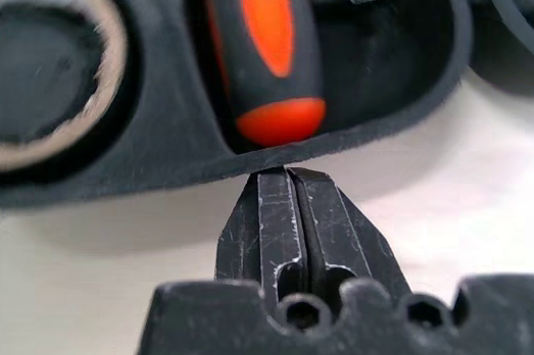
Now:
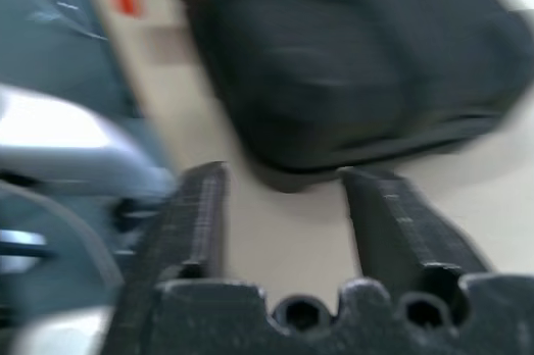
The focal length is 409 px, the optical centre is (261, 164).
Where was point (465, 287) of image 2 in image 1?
on the gripper
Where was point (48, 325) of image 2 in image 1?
out of view
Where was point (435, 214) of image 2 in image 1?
on the gripper
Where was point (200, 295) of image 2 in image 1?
on the gripper
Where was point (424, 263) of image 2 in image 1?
on the gripper
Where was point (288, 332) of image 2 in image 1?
on the gripper
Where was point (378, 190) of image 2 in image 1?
on the gripper
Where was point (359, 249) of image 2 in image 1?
on the gripper
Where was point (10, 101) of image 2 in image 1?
out of view
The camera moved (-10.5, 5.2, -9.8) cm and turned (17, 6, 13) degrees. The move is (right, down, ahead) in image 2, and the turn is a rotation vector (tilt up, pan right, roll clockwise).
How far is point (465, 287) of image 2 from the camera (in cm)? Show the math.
Match in image 1: it moves with the camera, so can't triangulate
Estimated depth ≈ 6.4 cm
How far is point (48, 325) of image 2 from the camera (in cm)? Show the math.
Match in image 1: out of view, so can't triangulate
Estimated depth ≈ 27.0 cm
